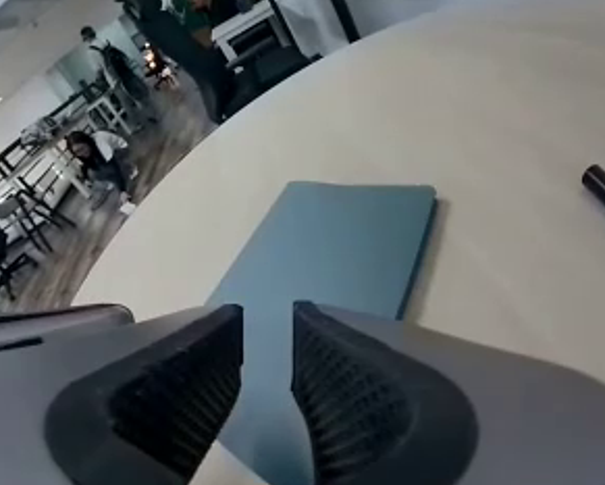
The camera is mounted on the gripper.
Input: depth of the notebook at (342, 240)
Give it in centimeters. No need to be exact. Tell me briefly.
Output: The camera sees the notebook at (342, 240) at a depth of 26 cm.
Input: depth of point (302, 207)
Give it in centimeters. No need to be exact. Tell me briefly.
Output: The camera sees point (302, 207) at a depth of 31 cm.
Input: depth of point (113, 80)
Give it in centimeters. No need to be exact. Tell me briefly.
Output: The camera sees point (113, 80) at a depth of 363 cm.
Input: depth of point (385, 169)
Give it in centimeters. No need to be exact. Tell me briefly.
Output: The camera sees point (385, 169) at a depth of 30 cm.
